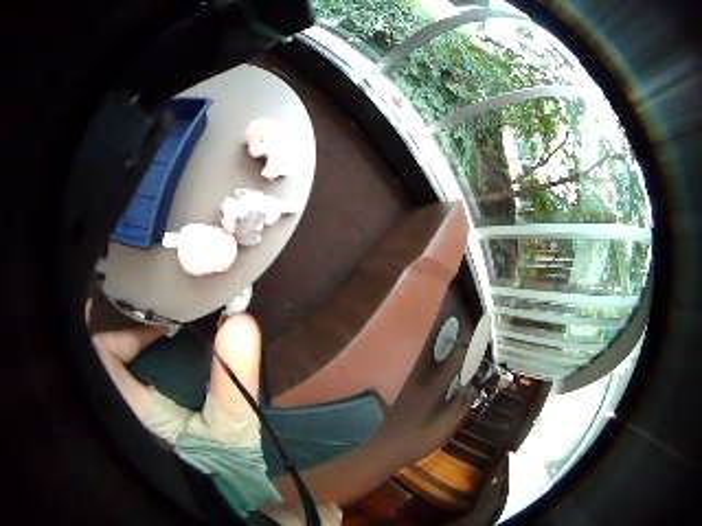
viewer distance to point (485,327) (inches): 55.7
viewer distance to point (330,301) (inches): 35.7
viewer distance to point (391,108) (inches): 33.9
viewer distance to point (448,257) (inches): 33.5
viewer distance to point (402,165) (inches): 44.7
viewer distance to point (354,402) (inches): 22.7
